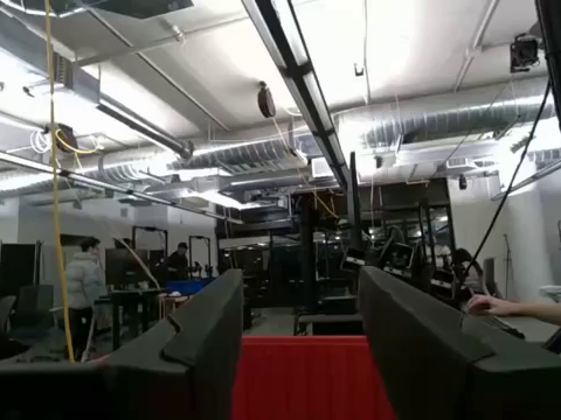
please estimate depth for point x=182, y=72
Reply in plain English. The scene depth at point x=182, y=72 is 11.3 ft.
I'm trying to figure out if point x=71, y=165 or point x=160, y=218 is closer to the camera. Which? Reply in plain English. Of point x=71, y=165 and point x=160, y=218, nearest the camera position is point x=71, y=165.
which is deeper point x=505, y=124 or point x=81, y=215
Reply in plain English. Out of point x=505, y=124 and point x=81, y=215, the one further from the camera is point x=81, y=215.
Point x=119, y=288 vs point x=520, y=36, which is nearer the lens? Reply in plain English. The nearer to the camera, of point x=119, y=288 and point x=520, y=36, is point x=520, y=36.
